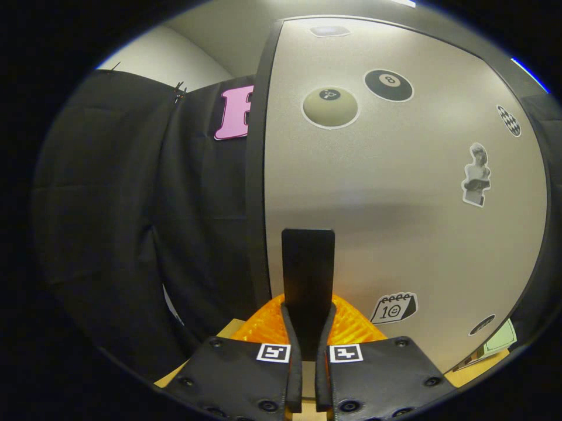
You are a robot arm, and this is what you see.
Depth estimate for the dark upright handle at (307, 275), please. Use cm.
10.5 cm
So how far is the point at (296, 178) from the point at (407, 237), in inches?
4.0 in
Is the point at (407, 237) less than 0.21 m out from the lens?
yep
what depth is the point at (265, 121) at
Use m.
0.143 m
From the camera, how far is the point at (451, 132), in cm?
10.3 cm
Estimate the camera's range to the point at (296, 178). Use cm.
13.8 cm
